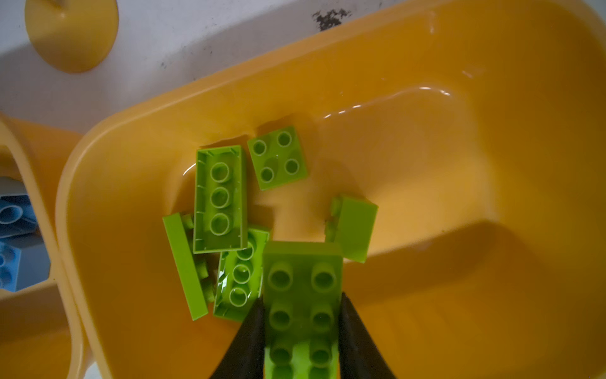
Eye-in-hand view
**please estimate depth for the oblong green lego located at <301, 279>
In cm, please.**
8.1 centimetres

**Is the distance from the camera to the spot at pixel <260, 38> smaller than the distance from the camera to the spot at pixel <127, 275>?**
No

**What's the distance to the spot at pixel <347, 278> from the camera position in cm?**
15.4 centimetres

**Depth reading at the spot at pixel <121, 335> in cm?**
10.9 centimetres

**How far off is the spot at pixel <162, 261> from whoever took this picture in cm?**
13.9 centimetres

**How long would a straight line from the spot at pixel <260, 38> to the oblong green lego located at <301, 279> be in cm?**
15.1 centimetres

